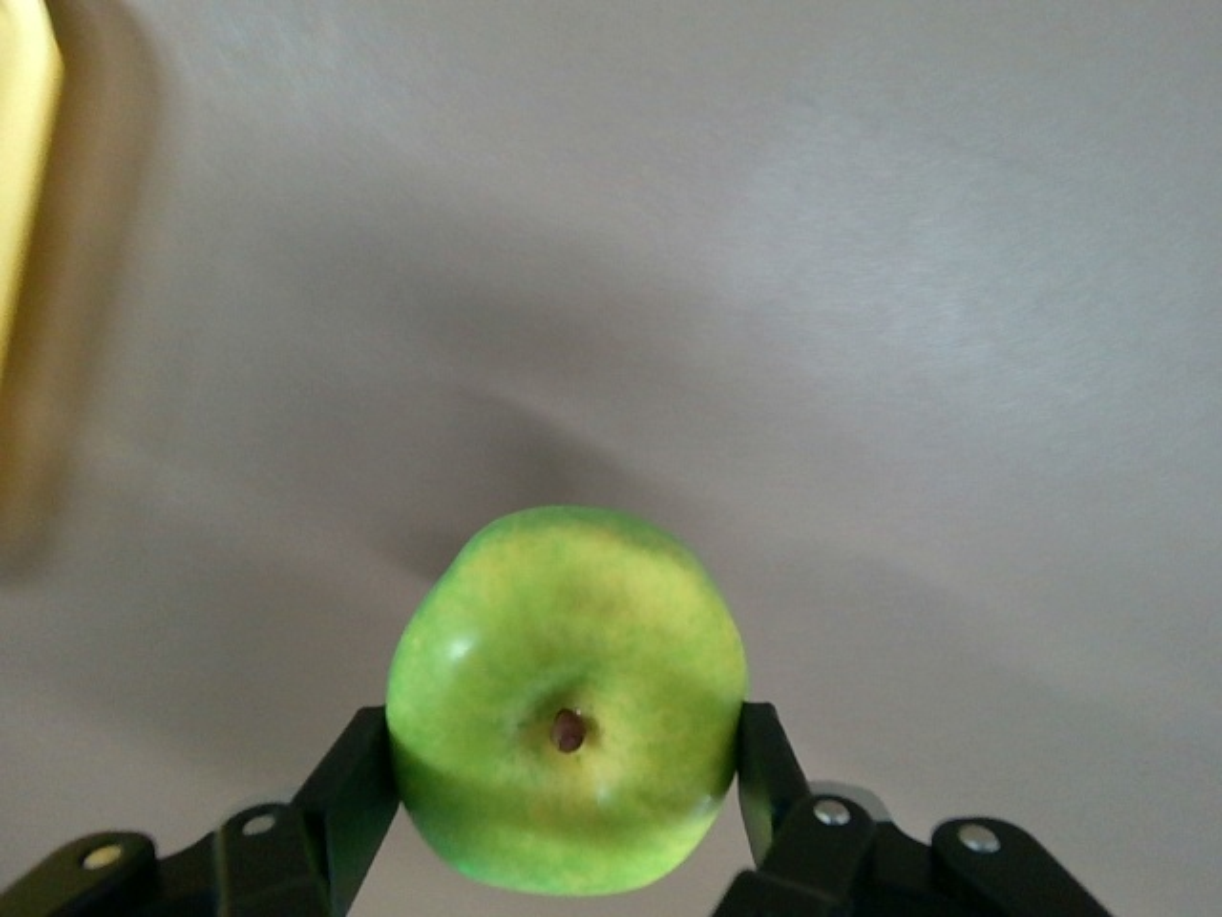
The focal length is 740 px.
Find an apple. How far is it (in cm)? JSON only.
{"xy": [566, 692], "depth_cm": 13.0}
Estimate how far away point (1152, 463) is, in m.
0.25
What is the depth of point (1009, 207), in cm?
24.3
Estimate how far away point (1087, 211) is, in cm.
24.0
